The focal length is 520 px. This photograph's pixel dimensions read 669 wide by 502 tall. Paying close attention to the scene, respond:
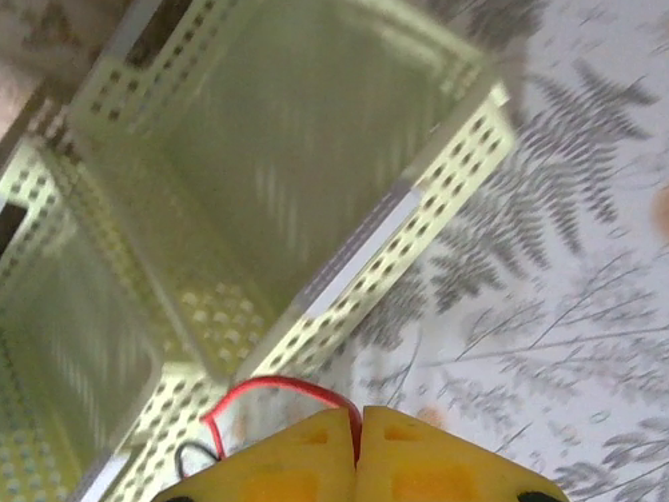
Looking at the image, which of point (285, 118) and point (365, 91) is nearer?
point (365, 91)

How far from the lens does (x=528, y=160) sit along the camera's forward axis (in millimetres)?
286

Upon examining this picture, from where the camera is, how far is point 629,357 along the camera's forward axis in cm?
24.1

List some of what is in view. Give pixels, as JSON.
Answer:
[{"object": "red cable", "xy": [269, 382]}]

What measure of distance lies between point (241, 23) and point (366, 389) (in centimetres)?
31.5

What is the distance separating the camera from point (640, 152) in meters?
0.255

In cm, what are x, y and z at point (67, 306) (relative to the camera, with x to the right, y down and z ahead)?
(-25.4, 5.2, 50.2)

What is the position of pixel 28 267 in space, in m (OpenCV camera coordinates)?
(-0.300, 0.016, 0.517)

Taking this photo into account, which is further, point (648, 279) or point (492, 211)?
point (492, 211)

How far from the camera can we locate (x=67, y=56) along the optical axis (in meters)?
0.465

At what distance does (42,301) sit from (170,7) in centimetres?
31.5

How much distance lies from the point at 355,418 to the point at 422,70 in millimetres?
285

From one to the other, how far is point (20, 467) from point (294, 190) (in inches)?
12.26

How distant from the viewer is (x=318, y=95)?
377mm

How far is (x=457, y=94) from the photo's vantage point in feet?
1.028

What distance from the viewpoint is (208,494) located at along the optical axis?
0.065 meters

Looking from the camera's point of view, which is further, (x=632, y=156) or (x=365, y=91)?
(x=365, y=91)

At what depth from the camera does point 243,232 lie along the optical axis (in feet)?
1.287
